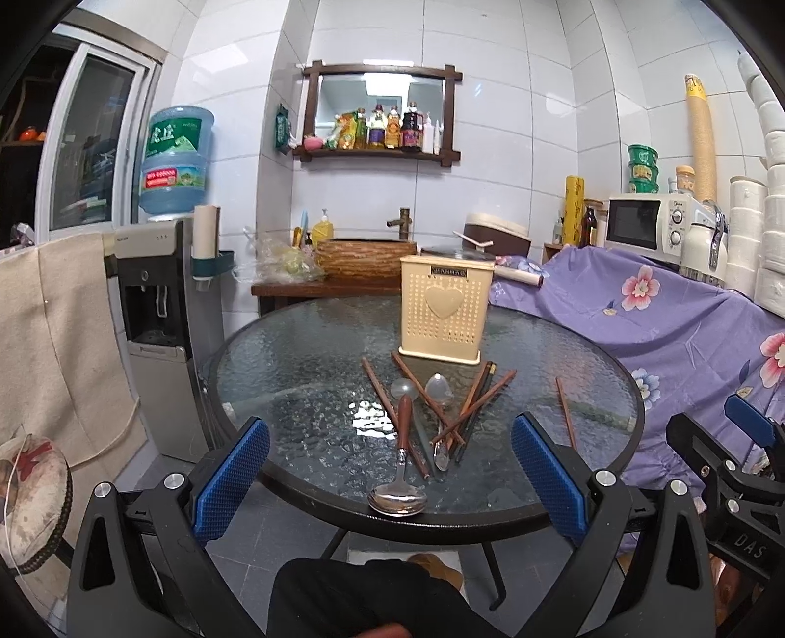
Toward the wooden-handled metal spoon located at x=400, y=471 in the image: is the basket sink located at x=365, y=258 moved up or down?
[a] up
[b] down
b
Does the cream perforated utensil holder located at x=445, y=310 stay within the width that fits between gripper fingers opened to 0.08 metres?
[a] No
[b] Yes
a
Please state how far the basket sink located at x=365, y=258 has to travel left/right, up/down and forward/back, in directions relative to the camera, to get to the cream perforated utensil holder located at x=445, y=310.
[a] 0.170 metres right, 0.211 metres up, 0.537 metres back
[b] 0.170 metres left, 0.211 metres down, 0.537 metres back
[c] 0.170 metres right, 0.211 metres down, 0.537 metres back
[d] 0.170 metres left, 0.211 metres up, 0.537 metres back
c
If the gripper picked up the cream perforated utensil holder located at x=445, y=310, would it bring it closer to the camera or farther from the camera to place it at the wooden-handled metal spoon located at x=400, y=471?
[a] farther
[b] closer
b
